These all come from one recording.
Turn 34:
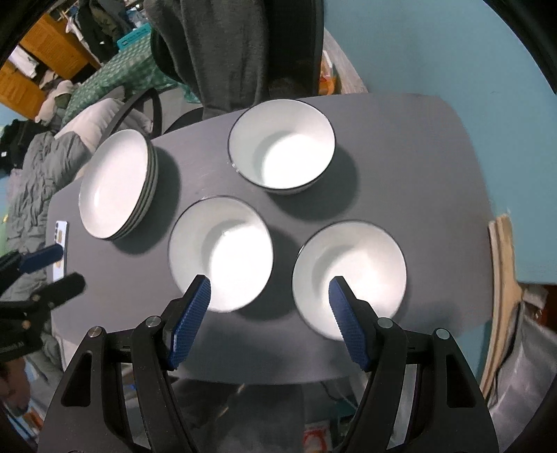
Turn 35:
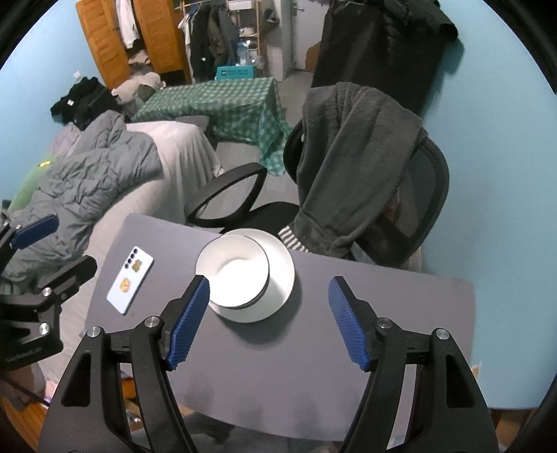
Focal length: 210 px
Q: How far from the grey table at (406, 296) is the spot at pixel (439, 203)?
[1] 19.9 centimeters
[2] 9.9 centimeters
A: [1] 19.9 centimeters
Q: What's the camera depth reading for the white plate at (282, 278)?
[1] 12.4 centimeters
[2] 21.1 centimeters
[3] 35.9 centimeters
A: [3] 35.9 centimeters
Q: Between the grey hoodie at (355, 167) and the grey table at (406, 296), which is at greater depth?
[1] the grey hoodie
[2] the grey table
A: [1] the grey hoodie
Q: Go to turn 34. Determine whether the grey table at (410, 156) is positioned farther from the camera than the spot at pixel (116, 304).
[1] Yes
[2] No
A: [2] No
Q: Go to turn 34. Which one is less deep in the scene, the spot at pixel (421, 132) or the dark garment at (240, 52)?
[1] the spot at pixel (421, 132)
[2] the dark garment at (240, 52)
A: [1] the spot at pixel (421, 132)
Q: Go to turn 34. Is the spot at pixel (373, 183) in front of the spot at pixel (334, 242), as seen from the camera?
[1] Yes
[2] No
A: [2] No
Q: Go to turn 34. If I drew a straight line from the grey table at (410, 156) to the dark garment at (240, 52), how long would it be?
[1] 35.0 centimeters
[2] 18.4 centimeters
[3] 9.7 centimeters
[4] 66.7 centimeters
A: [1] 35.0 centimeters
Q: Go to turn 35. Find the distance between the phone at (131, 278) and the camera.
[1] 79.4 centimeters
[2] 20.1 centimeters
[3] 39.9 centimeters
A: [3] 39.9 centimeters
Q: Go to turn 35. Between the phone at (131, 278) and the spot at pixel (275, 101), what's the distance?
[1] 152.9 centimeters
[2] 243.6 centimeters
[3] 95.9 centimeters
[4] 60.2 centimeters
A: [1] 152.9 centimeters
